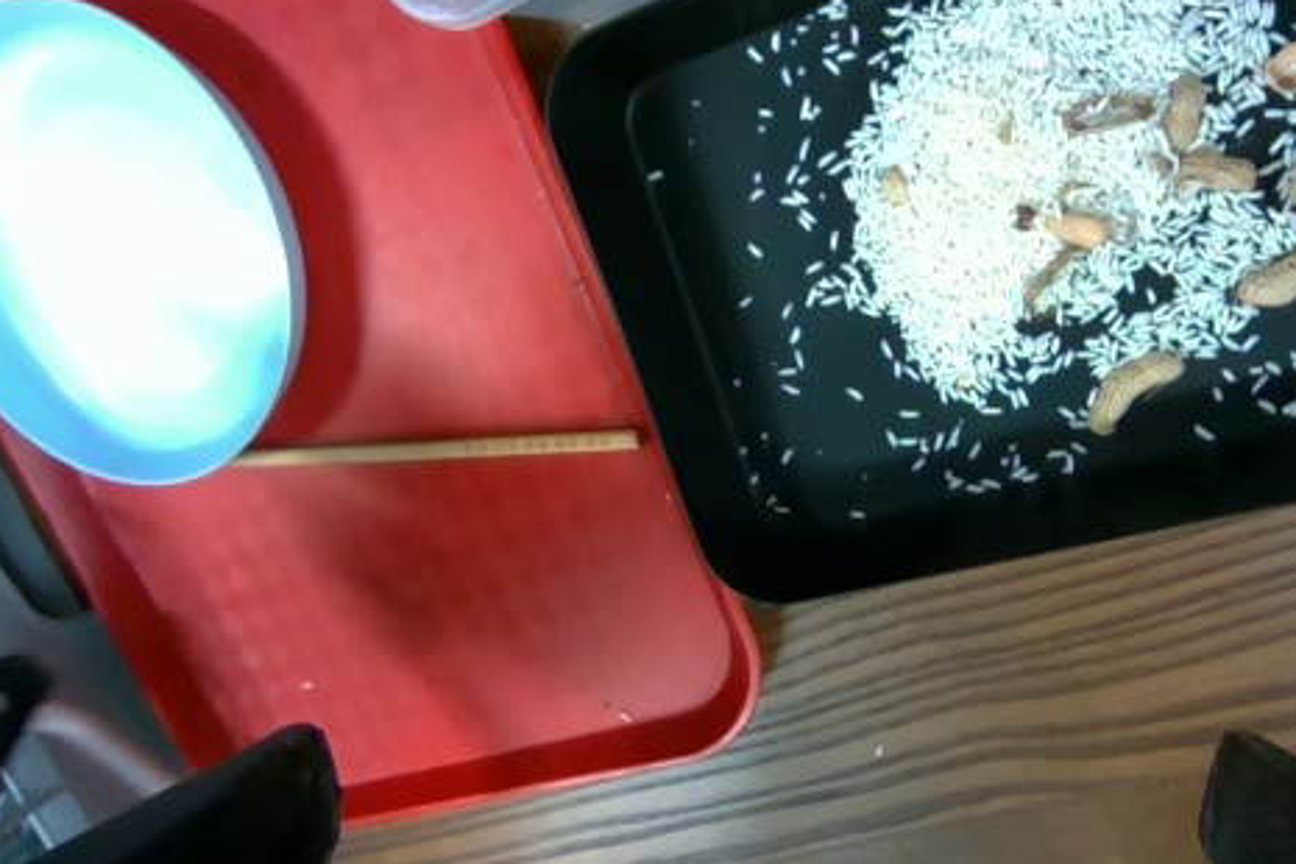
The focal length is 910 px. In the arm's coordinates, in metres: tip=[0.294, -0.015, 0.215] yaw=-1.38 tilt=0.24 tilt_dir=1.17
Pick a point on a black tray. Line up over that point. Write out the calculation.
Black tray: pixel (661, 90)
Spot straight below the gripper: (906, 360)
Offset right in the image ≈ -0.084 m
Offset up in the image ≈ 0.086 m
Image right, in the arm's axes = (cos(yaw), sin(yaw)) = (cos(-1.38), sin(-1.38)) = (0.190, -0.982)
Image up, in the arm's axes = (-sin(yaw), cos(yaw)) = (0.982, 0.190)
Move = offset right × image right + offset up × image up = -0.084 × (0.190, -0.982) + 0.086 × (0.982, 0.190) = (0.068, 0.099) m
Goal = tip + move = (0.294, -0.015) + (0.068, 0.099) = (0.362, 0.084) m
Distance to move = √(0.068² + 0.099²) = 0.120 m
Lined up before the move (within 0.02 m)? 0.120 ≥ 0.02, so no
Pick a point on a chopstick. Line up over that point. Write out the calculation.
Chopstick: pixel (489, 447)
Spot straight below the gripper: (906, 360)
Offset right in the image ≈ -0.159 m
Offset up in the image ≈ -0.043 m
Image right, in the arm's axes = (cos(yaw), sin(yaw)) = (cos(-1.38), sin(-1.38)) = (0.190, -0.982)
Image up, in the arm's axes = (-sin(yaw), cos(yaw)) = (0.982, 0.190)
Move = offset right × image right + offset up × image up = -0.159 × (0.190, -0.982) + (-0.043) × (0.982, 0.190) = (-0.072, 0.148) m
Goal = tip + move = (0.294, -0.015) + (-0.072, 0.148) = (0.222, 0.133) m
Distance to move = √((-0.072)² + 0.148²) = 0.165 m
Lined up before the move (within 0.02 m)? 0.165 ≥ 0.02, so no
